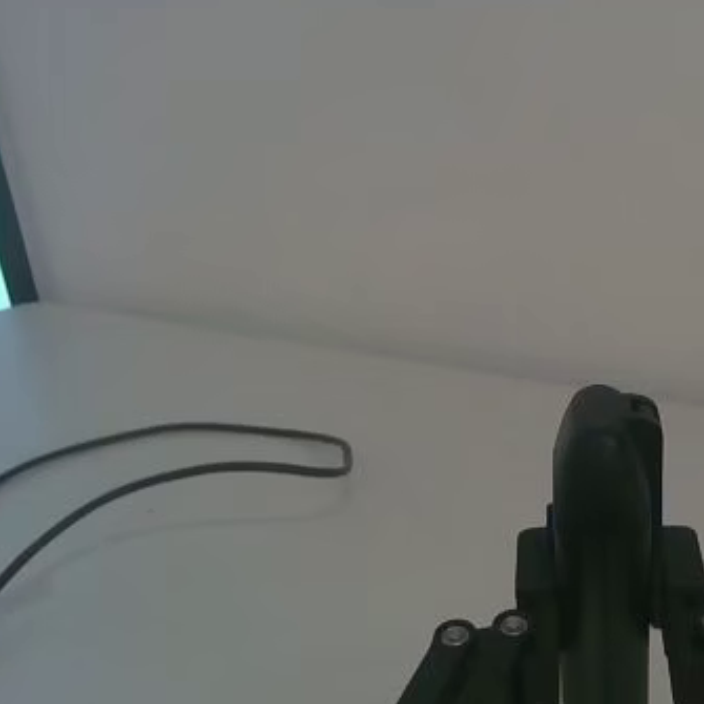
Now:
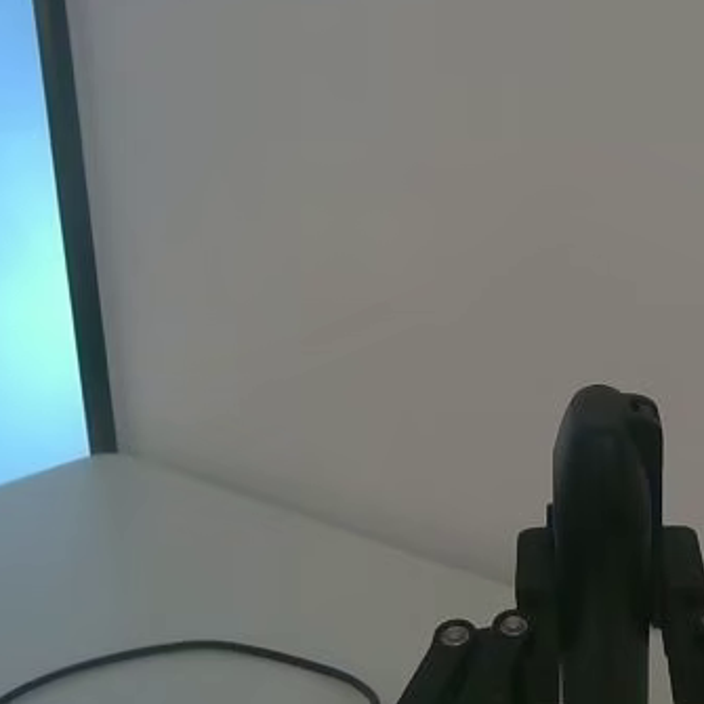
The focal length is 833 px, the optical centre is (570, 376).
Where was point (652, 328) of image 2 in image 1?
[551, 106]
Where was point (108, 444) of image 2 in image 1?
[27, 293]
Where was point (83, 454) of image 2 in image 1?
[2, 307]
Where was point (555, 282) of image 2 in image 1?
[460, 72]
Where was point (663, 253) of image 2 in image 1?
[556, 32]
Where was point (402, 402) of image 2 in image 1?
[324, 208]
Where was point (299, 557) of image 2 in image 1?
[243, 362]
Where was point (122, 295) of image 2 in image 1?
[22, 136]
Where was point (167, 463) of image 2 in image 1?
[93, 304]
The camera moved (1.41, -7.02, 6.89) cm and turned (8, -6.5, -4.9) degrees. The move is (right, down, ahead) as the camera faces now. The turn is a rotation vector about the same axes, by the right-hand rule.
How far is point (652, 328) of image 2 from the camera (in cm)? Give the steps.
Match in image 1: (551, 106)
Lens distortion: small
Corrected for the turn = (551, 106) rotated by (-8, 6.5, 4.9) degrees = (662, 232)
Shift in y = 232 − 328 = -96 px
Pixels from centre = 232 − 376 = -144 px
Depth = (focal length × move down − pixels from centre × move ahead) ÷ shift = (833 × (-7.02) − (-144) × 6.89) ÷ (-96) = (-5847.66 − (-992.16)) ÷ (-96) = -4855.5 ÷ (-96) = 50.6 cm
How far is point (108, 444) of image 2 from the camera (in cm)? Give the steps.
Match in image 1: (27, 293)
Lens distortion: too large to triangulate
Depth ≈ 78.8 cm
